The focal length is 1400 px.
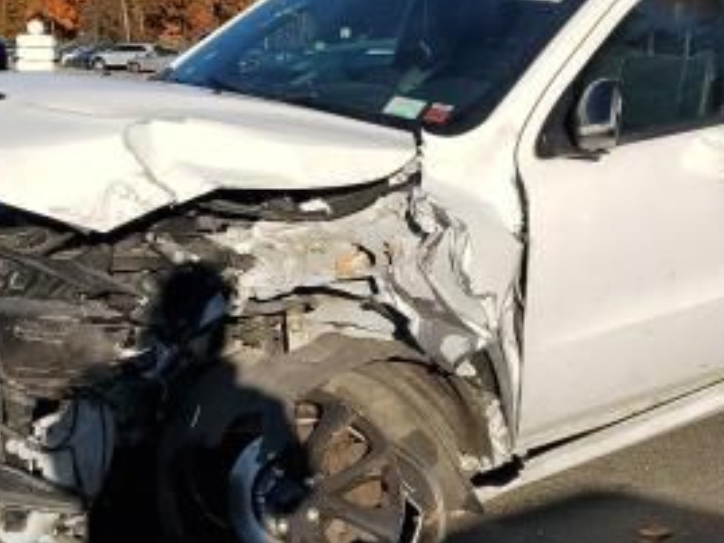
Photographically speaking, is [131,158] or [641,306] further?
[641,306]

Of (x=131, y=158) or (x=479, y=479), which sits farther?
(x=479, y=479)

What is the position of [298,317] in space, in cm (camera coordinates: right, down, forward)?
(-18, 13, 390)

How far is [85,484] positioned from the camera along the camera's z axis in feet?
11.7

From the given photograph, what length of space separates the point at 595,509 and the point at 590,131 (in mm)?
1411

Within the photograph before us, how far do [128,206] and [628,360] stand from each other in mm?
1698

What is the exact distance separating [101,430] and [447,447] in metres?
0.99

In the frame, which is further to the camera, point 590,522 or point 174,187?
point 590,522

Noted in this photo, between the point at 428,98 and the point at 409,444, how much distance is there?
1087mm

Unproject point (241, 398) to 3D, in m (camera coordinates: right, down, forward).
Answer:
(-0.32, 0.34, 3.68)

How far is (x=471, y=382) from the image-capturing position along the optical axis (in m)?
4.04

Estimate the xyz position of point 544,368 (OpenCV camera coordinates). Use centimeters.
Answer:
(54, 29, 411)

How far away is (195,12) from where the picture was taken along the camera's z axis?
2703 inches

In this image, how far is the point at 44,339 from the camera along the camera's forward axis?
3572mm

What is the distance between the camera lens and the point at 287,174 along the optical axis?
3.69 meters

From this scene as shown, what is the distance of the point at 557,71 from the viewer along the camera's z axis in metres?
4.18

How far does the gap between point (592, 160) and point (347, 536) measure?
1319 millimetres

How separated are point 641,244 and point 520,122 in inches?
22.6

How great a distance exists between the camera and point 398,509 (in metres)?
3.82

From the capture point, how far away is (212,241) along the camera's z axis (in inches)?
147

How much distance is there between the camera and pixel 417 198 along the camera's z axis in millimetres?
3922
